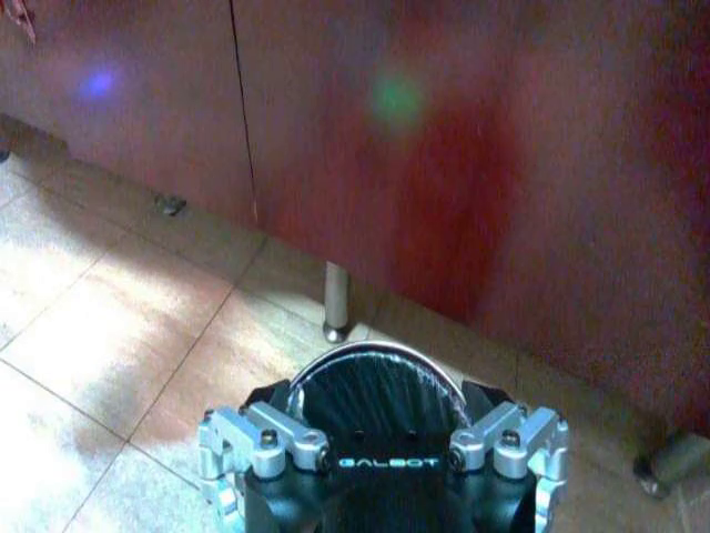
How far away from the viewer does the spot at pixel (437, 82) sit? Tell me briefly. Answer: Measured from the camera, the spot at pixel (437, 82) is 35.5 cm away.
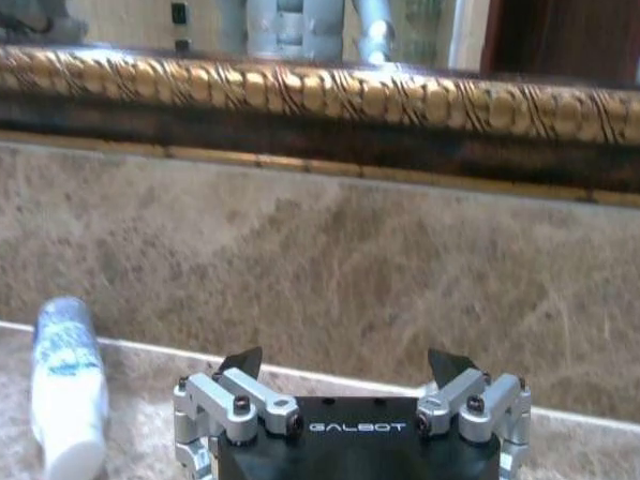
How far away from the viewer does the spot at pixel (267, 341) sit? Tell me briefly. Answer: Measured from the camera, the spot at pixel (267, 341) is 28.4 cm away.
